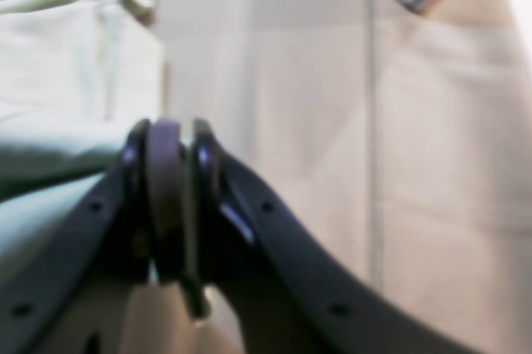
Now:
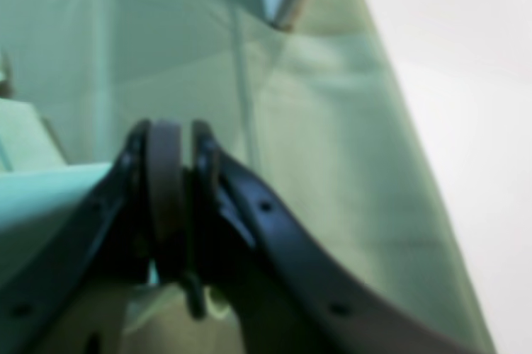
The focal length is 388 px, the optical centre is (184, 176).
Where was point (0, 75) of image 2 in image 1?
[150, 2]
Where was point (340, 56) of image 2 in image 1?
[475, 47]
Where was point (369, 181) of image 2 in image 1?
[491, 169]
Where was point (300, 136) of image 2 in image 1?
[424, 114]
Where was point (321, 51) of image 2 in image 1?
[455, 39]
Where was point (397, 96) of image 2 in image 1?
[530, 95]
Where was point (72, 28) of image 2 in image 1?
out of view
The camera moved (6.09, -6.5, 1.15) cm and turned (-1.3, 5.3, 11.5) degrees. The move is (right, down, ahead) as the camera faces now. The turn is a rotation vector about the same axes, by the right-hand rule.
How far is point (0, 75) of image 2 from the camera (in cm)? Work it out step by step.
In image 1: (150, 2)
Lens distortion: small
Without the rotation = (150, 2) rotated by (1.3, -5.3, -11.5) degrees = (77, 3)
Disparity in x = 77 - 0 = 77 px
Pixels from centre = 77 - 184 = -107 px
Depth = (focal length · move right - pixels from centre · move ahead) / disparity = (388 · 6.09 - (-107) · 1.15) / 77 = (2362.92 - (-123.05)) / 77 = 2485.97 / 77 = 32.3 cm
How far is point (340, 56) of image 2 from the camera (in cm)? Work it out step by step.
In image 1: (475, 47)
Lens distortion: small
Without the rotation = (475, 47) rotated by (1.3, -5.3, -11.5) degrees = (395, -4)
Disparity in y = -4 - 56 = -60 px
Pixels from centre = -4 - 176 = -180 px
Depth = (focal length · move down - pixels from centre · move ahead) / disparity = (388 · (-6.5) - (-180) · 1.15) / (-60) = (-2522 - (-207)) / (-60) = -2315 / (-60) = 38.6 cm
